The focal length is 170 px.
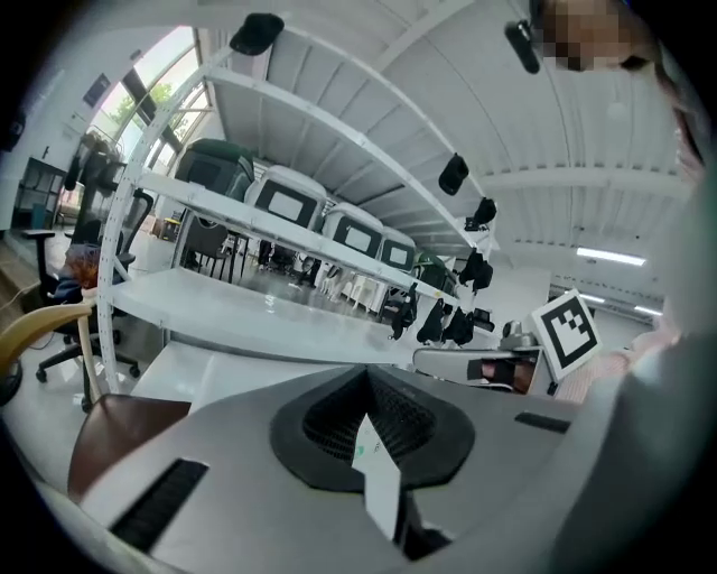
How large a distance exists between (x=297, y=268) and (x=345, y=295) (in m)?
1.743

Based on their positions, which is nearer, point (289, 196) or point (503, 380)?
point (503, 380)

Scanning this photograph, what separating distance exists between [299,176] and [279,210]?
0.557ft

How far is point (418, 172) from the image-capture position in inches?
43.27

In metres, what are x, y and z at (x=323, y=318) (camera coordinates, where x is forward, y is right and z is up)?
(1.026, -0.243, -0.216)

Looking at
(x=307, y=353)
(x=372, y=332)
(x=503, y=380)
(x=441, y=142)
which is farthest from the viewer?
(x=372, y=332)

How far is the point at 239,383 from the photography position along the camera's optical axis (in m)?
0.278

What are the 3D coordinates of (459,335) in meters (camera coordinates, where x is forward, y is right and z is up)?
(0.995, 0.641, -0.338)

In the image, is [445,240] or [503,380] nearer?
[503,380]

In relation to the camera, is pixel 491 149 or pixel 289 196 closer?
pixel 289 196

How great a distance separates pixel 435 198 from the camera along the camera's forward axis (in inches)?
29.99

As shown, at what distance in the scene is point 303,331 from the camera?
0.716 meters

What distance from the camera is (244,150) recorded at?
472mm

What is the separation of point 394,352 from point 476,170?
2.588 m

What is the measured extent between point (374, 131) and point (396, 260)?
85.1 cm

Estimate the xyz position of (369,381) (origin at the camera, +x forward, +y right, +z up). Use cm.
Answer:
(10.2, 0.5, -6.4)

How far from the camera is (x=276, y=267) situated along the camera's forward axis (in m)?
4.564

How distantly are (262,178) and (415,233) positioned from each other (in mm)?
1104

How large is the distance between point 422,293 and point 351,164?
73.3 centimetres

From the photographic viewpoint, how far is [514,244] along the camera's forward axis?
2909 millimetres

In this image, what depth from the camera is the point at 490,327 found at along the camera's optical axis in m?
1.953

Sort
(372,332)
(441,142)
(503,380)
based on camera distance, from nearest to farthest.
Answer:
(503,380) → (441,142) → (372,332)

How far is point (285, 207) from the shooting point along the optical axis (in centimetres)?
59.5
